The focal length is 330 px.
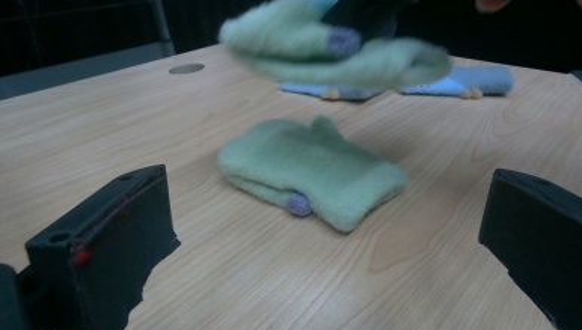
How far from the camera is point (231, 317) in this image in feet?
0.468

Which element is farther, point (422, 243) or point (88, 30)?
point (88, 30)

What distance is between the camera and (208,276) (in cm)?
16.2

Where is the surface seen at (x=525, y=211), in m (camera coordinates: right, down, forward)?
(0.052, 0.010, 0.072)

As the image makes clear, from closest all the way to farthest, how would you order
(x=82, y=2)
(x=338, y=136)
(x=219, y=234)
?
(x=219, y=234)
(x=338, y=136)
(x=82, y=2)

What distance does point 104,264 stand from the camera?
0.067 metres

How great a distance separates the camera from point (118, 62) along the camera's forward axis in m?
1.520

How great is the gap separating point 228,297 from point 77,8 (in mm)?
1739

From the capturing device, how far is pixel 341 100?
1.103ft

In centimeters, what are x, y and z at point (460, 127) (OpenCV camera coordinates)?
(14.4, -3.2, 27.5)

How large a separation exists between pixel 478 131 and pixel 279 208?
7.18 inches

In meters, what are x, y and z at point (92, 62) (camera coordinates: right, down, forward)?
(-0.889, -0.459, 1.476)

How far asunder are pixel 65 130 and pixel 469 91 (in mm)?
397

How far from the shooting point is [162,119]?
325 mm

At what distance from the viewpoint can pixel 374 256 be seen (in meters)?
0.166

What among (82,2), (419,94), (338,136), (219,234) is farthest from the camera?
(82,2)

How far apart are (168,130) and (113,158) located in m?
0.055

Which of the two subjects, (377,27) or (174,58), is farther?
(174,58)

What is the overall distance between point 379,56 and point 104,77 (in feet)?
1.413

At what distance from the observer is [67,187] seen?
23.4cm

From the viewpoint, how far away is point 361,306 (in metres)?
0.143

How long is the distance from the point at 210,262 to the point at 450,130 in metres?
0.217
